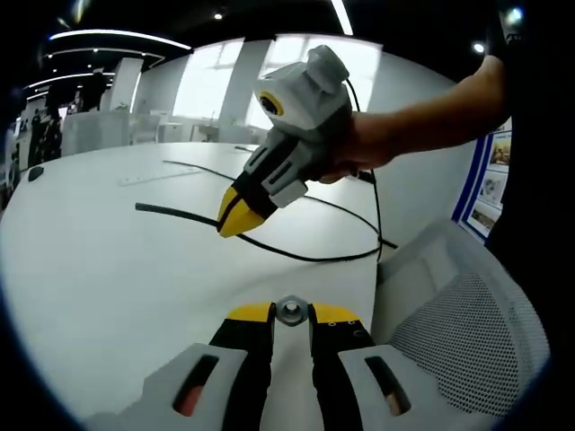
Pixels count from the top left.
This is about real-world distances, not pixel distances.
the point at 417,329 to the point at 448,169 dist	2.56 m
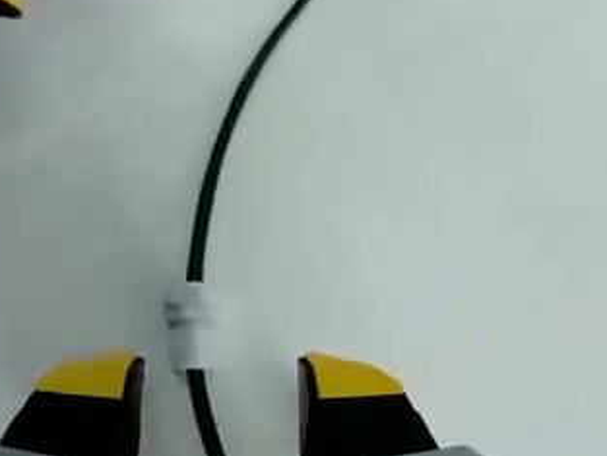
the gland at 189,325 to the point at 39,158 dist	0.13 m
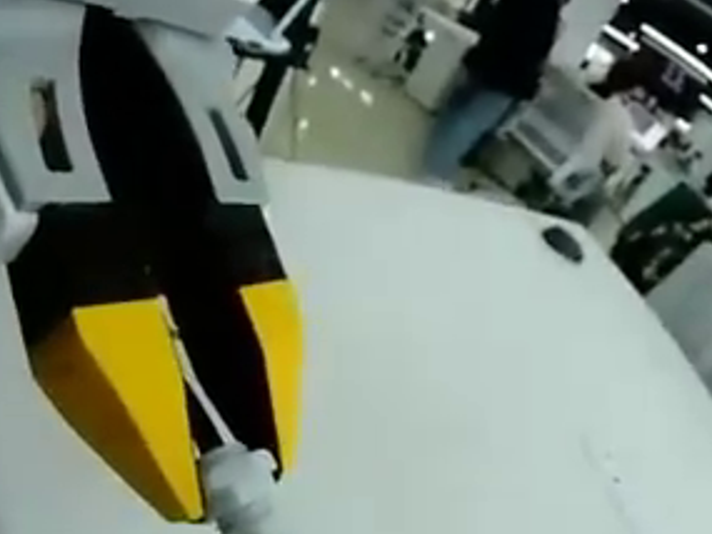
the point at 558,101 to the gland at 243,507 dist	2.97 m
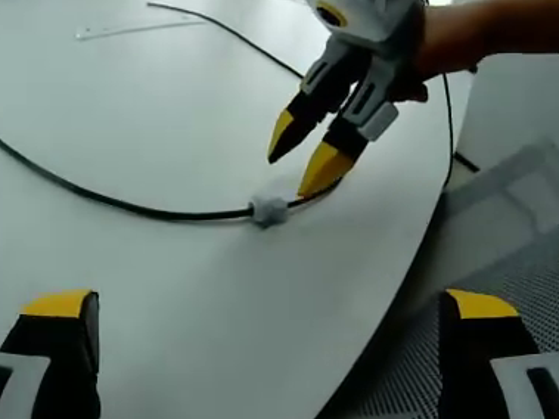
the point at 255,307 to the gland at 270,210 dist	0.08 m
